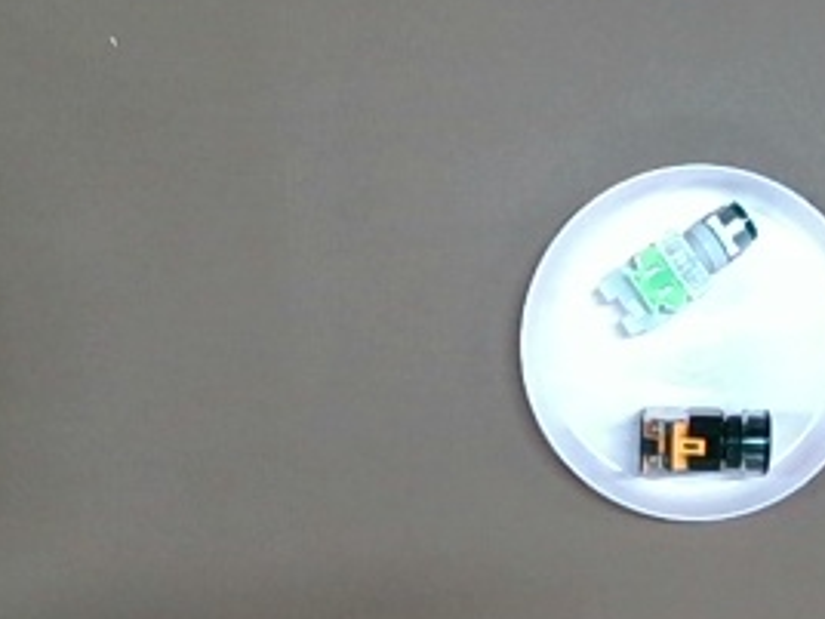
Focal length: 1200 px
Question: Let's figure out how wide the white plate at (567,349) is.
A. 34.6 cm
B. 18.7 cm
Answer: B. 18.7 cm

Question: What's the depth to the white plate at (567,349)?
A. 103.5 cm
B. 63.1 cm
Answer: B. 63.1 cm

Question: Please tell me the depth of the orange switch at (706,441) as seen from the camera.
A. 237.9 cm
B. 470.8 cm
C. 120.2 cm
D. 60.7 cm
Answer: D. 60.7 cm

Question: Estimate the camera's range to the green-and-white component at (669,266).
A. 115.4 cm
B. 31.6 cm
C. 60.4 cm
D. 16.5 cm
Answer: C. 60.4 cm

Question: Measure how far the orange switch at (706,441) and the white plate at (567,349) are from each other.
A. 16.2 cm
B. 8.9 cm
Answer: B. 8.9 cm

